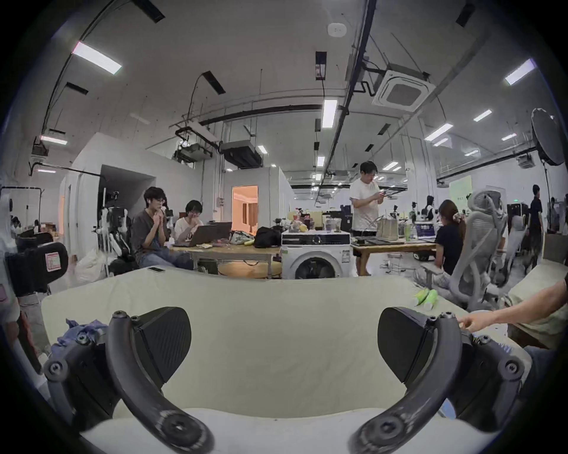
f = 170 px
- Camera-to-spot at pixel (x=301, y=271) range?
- 1.41 m.
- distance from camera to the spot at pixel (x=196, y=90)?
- 3.75 m.
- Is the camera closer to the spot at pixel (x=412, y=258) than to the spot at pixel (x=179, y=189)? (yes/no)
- Yes.
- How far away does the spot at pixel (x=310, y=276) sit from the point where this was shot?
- 1.41 m.
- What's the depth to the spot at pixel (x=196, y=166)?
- 5.87 m.
